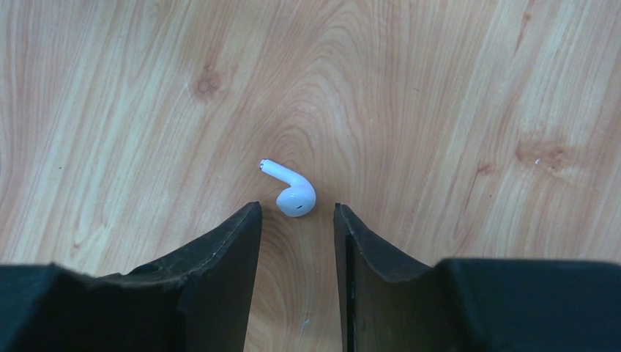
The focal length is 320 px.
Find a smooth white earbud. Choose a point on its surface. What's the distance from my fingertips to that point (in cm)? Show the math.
Where the fingertips would meet: pixel (294, 212), depth ≈ 14.9 cm
Smooth white earbud: pixel (296, 199), depth ≈ 15.0 cm
Ahead = object depth − fingertip depth = 15.0 − 14.9 = 0.1 cm
Right of the fingertips ≈ 0.1 cm
Down from the fingertips ≈ -0.6 cm
Total distance = √(ahead² + right² + down²) = √(0.1² + 0.1² + (-0.6)²) = 0.6 cm
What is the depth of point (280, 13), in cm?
15.0
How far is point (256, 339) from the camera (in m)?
0.156
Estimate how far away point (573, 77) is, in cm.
15.3
